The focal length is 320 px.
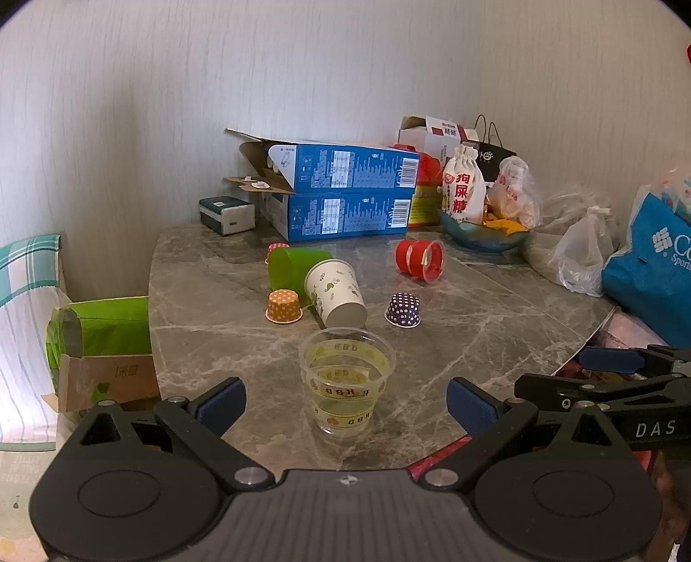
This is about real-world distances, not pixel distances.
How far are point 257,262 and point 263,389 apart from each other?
316 mm

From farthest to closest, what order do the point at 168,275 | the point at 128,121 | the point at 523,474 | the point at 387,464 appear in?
the point at 128,121
the point at 168,275
the point at 387,464
the point at 523,474

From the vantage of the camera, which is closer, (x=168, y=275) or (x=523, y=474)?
(x=523, y=474)

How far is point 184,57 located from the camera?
21.13 inches

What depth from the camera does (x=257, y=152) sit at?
0.752 meters

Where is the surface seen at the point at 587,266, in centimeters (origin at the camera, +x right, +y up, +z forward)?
(54.7, 8.6, 57.3)

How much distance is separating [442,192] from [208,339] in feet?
2.070

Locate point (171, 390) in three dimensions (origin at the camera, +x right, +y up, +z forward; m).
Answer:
(-0.180, -0.089, 0.292)

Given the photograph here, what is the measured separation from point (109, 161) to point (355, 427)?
80.2 centimetres

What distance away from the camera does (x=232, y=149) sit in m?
0.731

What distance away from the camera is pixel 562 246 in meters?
0.612

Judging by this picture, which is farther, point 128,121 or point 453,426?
point 128,121

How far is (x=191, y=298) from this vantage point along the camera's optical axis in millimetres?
446

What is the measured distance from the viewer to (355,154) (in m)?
0.624

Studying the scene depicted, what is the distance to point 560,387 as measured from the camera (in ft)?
0.438

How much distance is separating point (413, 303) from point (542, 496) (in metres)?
0.387

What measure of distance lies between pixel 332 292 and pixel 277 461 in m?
0.208

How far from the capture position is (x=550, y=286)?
60.3 cm

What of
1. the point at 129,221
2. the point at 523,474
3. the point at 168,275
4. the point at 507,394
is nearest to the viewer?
the point at 523,474

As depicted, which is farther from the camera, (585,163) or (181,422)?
(585,163)

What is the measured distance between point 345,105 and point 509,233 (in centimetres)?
59.0

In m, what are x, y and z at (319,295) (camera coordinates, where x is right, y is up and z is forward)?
(-0.032, 0.011, 0.397)

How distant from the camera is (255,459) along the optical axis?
0.240 meters
